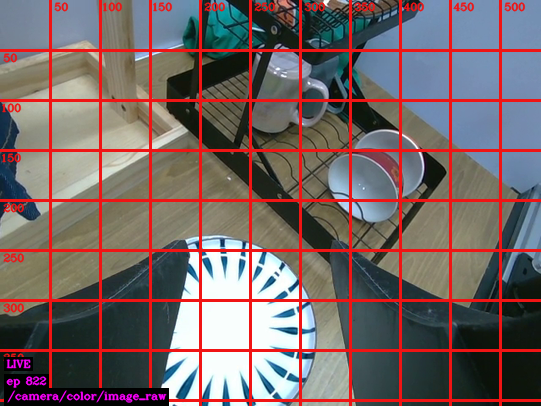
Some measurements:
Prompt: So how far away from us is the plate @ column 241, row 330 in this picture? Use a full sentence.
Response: From the look of it, the plate @ column 241, row 330 is 36.4 centimeters from the camera.

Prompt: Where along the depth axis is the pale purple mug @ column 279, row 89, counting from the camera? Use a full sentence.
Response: The image puts the pale purple mug @ column 279, row 89 at a depth of 49.0 centimeters.

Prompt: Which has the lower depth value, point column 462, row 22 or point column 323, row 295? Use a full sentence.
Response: Comparing point column 462, row 22 with point column 323, row 295, the nearer to the camera is point column 323, row 295.

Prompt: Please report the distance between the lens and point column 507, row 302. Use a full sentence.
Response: The z-distance from the camera to point column 507, row 302 is 53.8 centimeters.

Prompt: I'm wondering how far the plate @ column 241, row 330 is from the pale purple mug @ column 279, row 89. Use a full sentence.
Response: Going straight from the pale purple mug @ column 279, row 89 to the plate @ column 241, row 330 covers 33.8 centimeters.

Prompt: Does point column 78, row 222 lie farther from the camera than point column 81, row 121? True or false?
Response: False.

